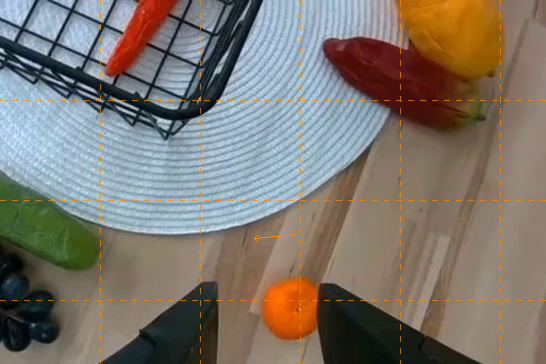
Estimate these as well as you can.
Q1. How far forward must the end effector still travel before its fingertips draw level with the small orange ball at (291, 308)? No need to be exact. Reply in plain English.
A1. Close to 146 millimeters.

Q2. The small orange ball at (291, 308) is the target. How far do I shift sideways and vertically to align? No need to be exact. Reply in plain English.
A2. Approximately 25 millimeters right and 88 millimeters down.

